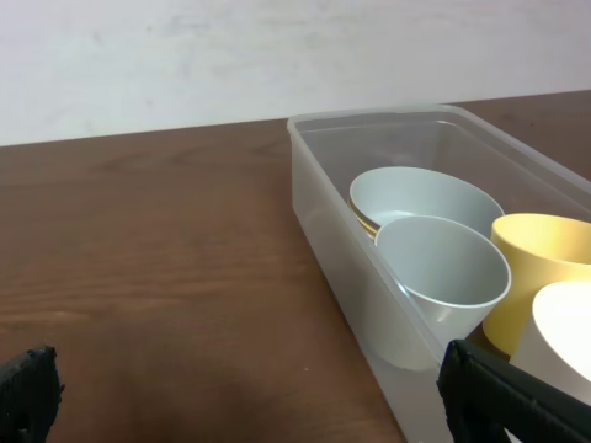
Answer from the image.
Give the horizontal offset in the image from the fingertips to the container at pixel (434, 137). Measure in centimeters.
Right: 19.6cm
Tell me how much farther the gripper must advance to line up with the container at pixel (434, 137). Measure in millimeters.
333mm
